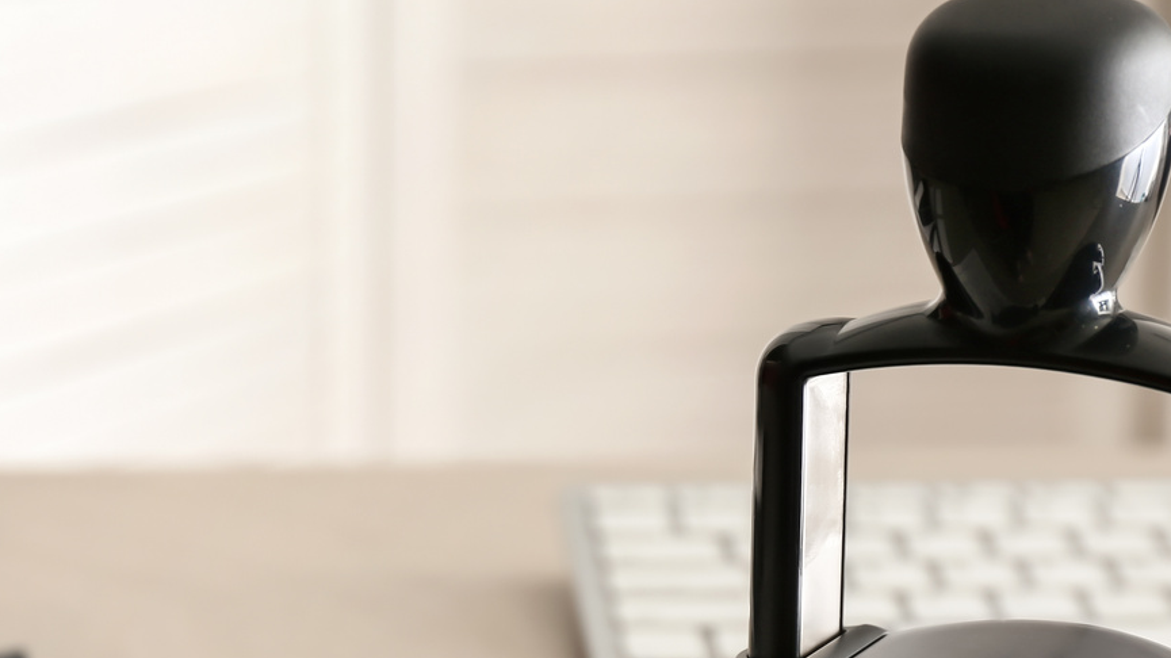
The image puts the keyboard key @ (662, 549) at a depth of 0.680 m.
From the lens, the spot at (668, 641) is about 0.636 m away.
The camera sees the spot at (781, 600) at a depth of 0.434 m.
The camera depth at the spot at (659, 603) is 0.653 m.
In this image, the depth of the spot at (295, 634) is roughly 0.662 m.
